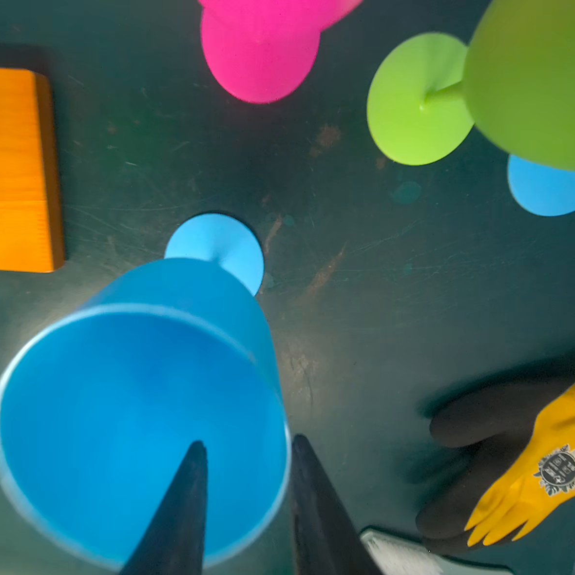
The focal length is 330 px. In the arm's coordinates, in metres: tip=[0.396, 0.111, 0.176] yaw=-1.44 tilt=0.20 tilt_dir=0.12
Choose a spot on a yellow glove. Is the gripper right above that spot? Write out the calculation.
Yellow glove: at (561, 456)
Going straight down, the gripper lands at: (243, 287)
Error right in the picture: about 0.253 m
Error up in the picture: about -0.124 m
Picture right, in the arm's axes = (cos(yaw), sin(yaw)) = (cos(-1.44), sin(-1.44)) = (0.130, -0.991)
Picture up, in the arm's axes = (-sin(yaw), cos(yaw)) = (0.991, 0.130)
Move = error right * picture right + error up * picture up = 0.253 * (0.130, -0.991) + (-0.124) * (0.991, 0.130) = (-0.090, -0.267) m
Goal = tip + move = (0.396, 0.111) + (-0.090, -0.267) = (0.306, -0.156) m
Distance to move = sqrt((-0.090)^2 + (-0.267)^2) = 0.282 m
Lined up (within 0.02 m)? 0.282 >= 0.02, so no
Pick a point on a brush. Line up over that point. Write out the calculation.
Brush: at (404, 559)
Going straight down, the gripper lands at: (243, 287)
Error right in the picture: about 0.153 m
Error up in the picture: about -0.248 m
Picture right, in the arm's axes = (cos(yaw), sin(yaw)) = (cos(-1.44), sin(-1.44)) = (0.130, -0.991)
Picture up, in the arm's axes = (-sin(yaw), cos(yaw)) = (0.991, 0.130)
Move = error right * picture right + error up * picture up = 0.153 * (0.130, -0.991) + (-0.248) * (0.991, 0.130) = (-0.226, -0.184) m
Goal = tip + move = (0.396, 0.111) + (-0.226, -0.184) = (0.170, -0.073) m
Distance to move = sqrt((-0.226)^2 + (-0.184)^2) = 0.291 m
Lined up already (within 0.02 m)? 0.291 >= 0.02, so no
